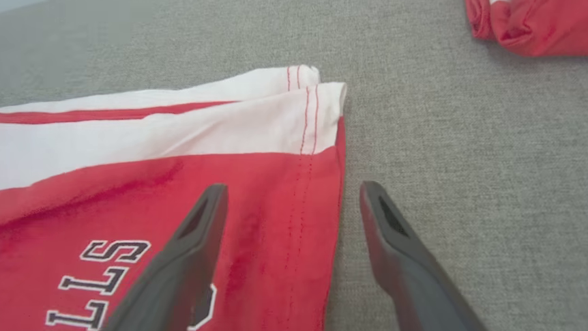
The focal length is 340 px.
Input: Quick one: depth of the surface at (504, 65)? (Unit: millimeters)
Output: 162mm
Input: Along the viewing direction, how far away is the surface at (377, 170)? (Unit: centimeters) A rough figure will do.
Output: 14cm
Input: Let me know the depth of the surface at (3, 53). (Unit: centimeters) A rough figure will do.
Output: 26cm
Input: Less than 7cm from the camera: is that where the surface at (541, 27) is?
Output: nope
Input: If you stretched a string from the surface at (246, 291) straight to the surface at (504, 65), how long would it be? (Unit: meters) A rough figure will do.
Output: 0.16m
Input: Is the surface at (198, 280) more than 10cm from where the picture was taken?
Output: nope
